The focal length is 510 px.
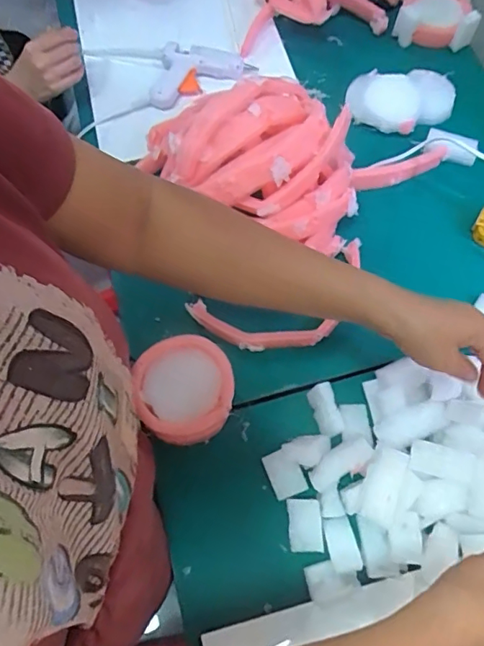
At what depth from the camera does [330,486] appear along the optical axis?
50.9 centimetres

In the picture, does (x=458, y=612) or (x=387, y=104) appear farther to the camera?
(x=387, y=104)

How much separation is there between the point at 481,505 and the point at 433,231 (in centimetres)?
35.1

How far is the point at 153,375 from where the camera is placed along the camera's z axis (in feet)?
1.725

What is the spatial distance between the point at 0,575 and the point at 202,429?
0.314 metres

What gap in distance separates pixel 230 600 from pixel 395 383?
272 millimetres

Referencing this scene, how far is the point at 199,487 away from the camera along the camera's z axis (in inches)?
21.70

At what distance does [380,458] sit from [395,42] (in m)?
0.702

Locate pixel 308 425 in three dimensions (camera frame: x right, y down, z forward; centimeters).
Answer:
(7.5, 11.5, 57.9)

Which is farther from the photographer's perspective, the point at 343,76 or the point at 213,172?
the point at 343,76

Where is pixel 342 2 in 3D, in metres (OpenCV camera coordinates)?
(0.167, -0.531, 0.854)

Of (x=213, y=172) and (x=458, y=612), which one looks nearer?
(x=458, y=612)

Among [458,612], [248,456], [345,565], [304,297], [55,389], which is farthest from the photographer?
[248,456]

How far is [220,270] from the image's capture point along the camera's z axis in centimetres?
39.9

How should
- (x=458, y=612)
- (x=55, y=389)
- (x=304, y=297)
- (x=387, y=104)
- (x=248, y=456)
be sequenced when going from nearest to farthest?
(x=55, y=389), (x=458, y=612), (x=304, y=297), (x=248, y=456), (x=387, y=104)

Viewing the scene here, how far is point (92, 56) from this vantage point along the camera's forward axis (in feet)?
2.710

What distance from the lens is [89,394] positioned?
28.5 cm

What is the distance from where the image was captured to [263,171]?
1.794 ft

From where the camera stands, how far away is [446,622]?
32.4 cm

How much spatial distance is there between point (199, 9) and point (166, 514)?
82.0cm

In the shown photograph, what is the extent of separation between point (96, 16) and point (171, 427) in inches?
31.02

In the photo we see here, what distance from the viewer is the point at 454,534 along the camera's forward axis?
49.3 centimetres

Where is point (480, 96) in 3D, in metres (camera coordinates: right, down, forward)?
(0.354, -0.336, 0.766)
